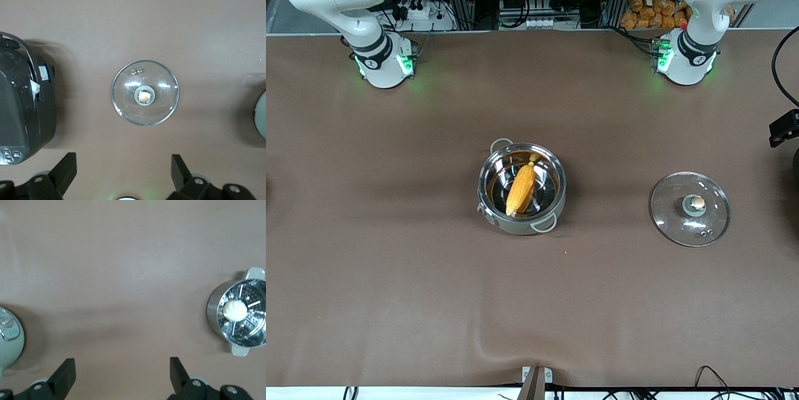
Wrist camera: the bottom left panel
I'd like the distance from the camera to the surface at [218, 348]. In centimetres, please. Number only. 62.3
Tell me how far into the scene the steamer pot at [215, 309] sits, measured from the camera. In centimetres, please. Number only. 55.7
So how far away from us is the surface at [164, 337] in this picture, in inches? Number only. 24.4
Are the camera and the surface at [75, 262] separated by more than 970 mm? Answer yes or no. No.
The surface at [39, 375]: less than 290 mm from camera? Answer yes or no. No.
